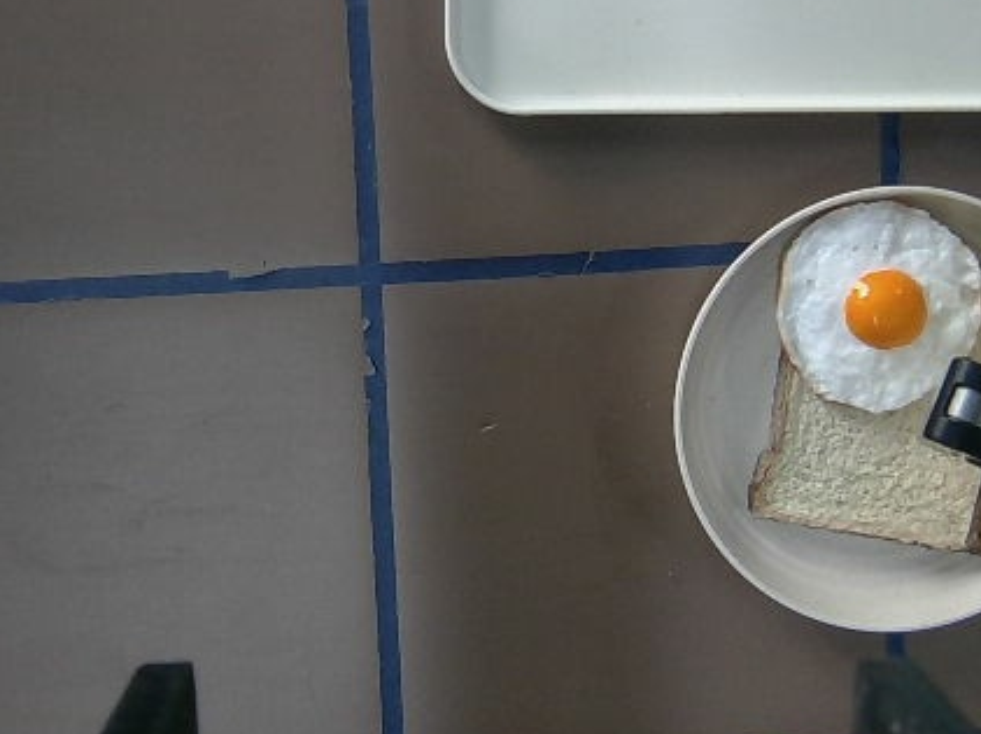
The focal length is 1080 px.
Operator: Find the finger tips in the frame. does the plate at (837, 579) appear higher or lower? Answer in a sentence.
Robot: The plate at (837, 579) is higher in the frame.
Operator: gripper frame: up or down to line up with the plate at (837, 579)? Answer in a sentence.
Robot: The gripper should go down.
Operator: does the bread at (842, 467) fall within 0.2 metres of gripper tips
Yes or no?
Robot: No
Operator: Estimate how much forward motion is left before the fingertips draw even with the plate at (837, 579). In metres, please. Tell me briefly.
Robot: 0.328 metres.
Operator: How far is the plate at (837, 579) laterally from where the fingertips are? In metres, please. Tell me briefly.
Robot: Looks like 0.174 metres right.
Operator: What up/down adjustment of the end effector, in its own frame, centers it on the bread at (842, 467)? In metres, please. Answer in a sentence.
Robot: Move the gripper 0.051 metres down.
